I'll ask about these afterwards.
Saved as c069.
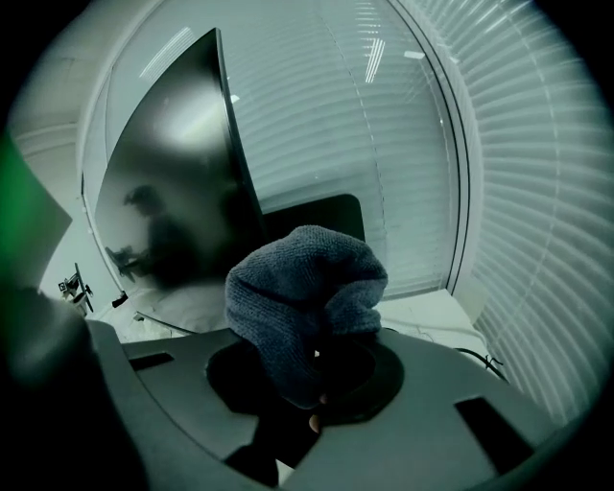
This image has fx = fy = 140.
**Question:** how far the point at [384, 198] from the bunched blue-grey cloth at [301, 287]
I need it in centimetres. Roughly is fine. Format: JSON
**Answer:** {"value_cm": 25}

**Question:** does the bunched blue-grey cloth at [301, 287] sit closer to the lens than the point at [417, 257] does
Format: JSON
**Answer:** {"value": true}

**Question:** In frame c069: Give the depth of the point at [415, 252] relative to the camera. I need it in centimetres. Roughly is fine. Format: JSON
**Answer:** {"value_cm": 28}

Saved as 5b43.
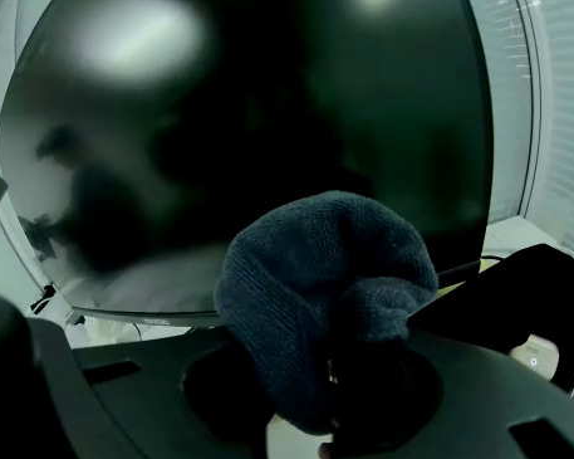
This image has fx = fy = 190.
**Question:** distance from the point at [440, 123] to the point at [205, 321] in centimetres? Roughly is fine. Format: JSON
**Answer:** {"value_cm": 26}

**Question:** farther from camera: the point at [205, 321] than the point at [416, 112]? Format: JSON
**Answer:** {"value": true}

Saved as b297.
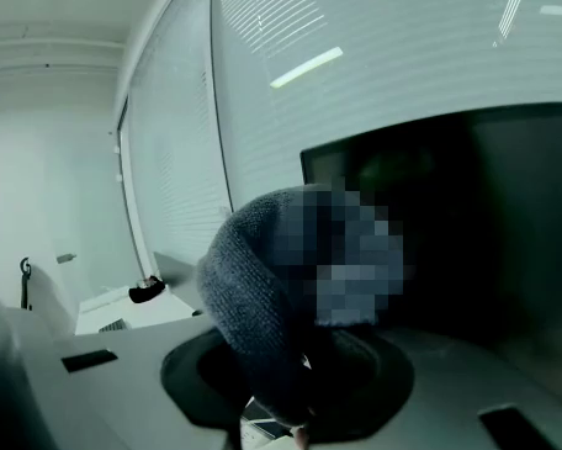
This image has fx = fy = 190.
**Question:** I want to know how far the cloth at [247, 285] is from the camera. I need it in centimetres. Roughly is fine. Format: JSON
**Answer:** {"value_cm": 7}

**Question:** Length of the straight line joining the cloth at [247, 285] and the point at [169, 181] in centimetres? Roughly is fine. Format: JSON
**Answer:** {"value_cm": 82}

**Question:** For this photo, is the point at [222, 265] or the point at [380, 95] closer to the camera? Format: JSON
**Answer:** {"value": "point at [222, 265]"}

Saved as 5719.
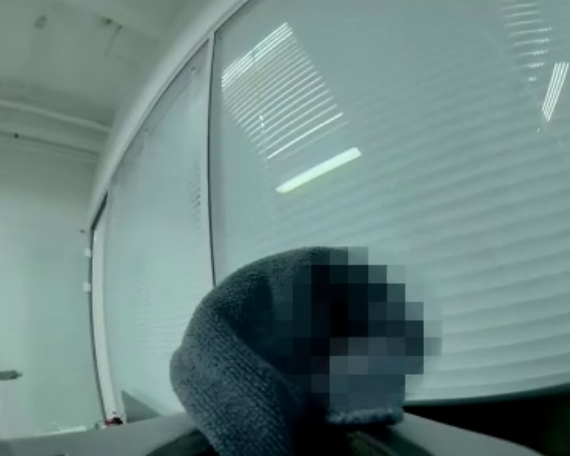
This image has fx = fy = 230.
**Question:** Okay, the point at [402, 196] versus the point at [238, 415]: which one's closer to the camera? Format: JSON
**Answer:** {"value": "point at [238, 415]"}

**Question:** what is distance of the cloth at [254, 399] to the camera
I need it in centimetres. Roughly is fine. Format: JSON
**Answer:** {"value_cm": 6}

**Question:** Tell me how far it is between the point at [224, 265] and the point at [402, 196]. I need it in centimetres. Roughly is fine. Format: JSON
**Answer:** {"value_cm": 38}

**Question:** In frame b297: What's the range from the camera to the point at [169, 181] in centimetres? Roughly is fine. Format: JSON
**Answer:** {"value_cm": 72}

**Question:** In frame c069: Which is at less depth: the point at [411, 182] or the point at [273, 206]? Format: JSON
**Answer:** {"value": "point at [411, 182]"}

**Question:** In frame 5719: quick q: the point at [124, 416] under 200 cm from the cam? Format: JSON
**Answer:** {"value": true}

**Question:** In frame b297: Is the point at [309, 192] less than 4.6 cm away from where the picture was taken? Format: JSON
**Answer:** {"value": false}

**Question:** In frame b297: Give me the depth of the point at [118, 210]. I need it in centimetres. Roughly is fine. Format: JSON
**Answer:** {"value_cm": 181}

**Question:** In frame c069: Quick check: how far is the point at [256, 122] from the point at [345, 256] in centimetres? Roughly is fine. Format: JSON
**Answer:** {"value_cm": 31}

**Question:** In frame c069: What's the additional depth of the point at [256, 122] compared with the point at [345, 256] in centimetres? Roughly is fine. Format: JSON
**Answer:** {"value_cm": 15}

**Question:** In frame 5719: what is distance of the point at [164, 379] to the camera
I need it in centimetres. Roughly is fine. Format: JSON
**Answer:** {"value_cm": 60}

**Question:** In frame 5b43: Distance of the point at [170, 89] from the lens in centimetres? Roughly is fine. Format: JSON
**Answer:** {"value_cm": 9}

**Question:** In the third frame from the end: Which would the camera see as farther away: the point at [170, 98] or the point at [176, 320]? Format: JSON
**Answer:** {"value": "point at [176, 320]"}

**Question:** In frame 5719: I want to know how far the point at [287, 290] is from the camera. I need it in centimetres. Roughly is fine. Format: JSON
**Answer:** {"value_cm": 8}

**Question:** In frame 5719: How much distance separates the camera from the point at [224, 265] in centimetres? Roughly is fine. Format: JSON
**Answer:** {"value_cm": 50}

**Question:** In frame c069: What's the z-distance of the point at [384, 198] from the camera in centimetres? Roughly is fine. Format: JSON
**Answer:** {"value_cm": 25}

